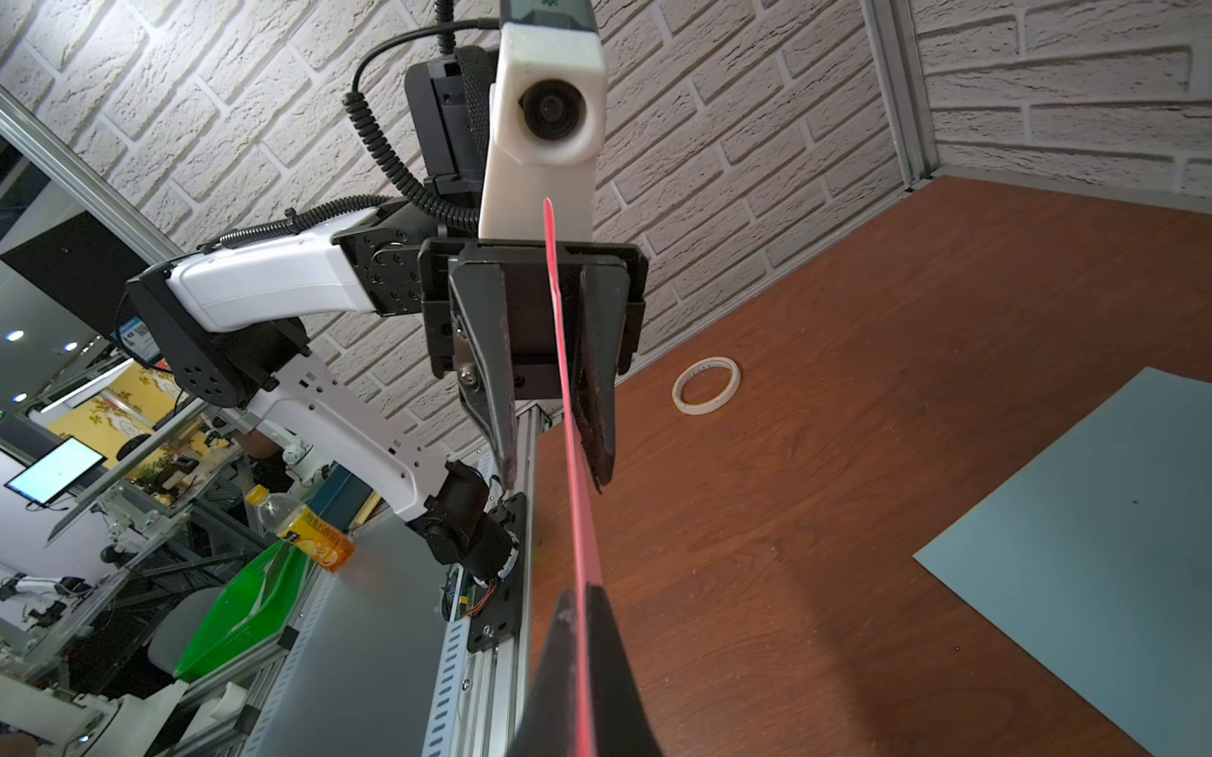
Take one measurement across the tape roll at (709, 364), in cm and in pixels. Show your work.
Actual span: about 9.3 cm
Edges: (673, 402), (739, 369)
Span in the image = sqrt((739 - 673)^2 + (402 - 369)^2) = 74 px
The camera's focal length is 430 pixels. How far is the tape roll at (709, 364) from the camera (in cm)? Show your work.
Depth = focal length * actual span / span in the image = 430 * 9.3 / 74 = 54.0 cm
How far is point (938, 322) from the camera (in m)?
0.423
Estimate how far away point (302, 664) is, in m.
0.654
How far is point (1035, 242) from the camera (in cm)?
42.2
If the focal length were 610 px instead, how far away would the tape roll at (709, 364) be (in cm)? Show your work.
Depth = focal length * actual span / span in the image = 610 * 9.3 / 74 = 76.7 cm
